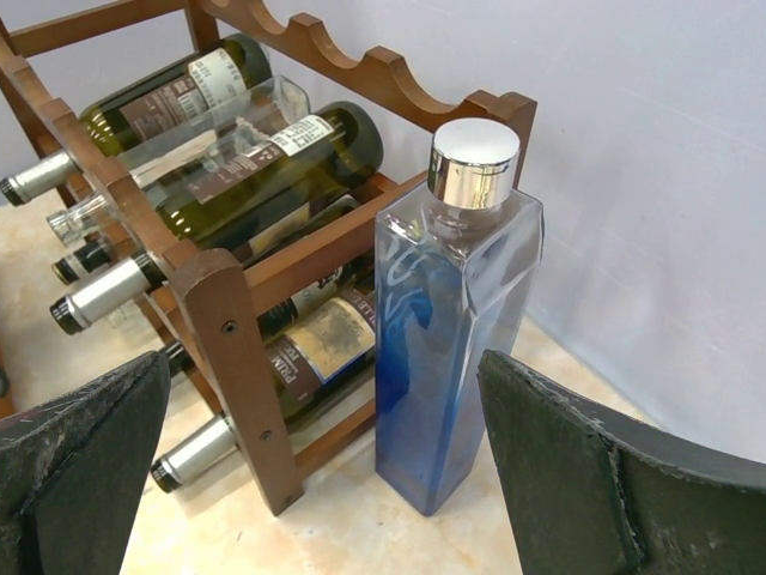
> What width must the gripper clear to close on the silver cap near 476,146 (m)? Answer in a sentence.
In reality, the silver cap near 476,146 is 0.032 metres wide.
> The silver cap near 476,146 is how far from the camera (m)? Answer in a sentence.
The depth of the silver cap near 476,146 is 0.199 metres.
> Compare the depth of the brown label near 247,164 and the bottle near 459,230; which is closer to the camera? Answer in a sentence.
Of the brown label near 247,164 and the bottle near 459,230, the lower depth value goes to the bottle.
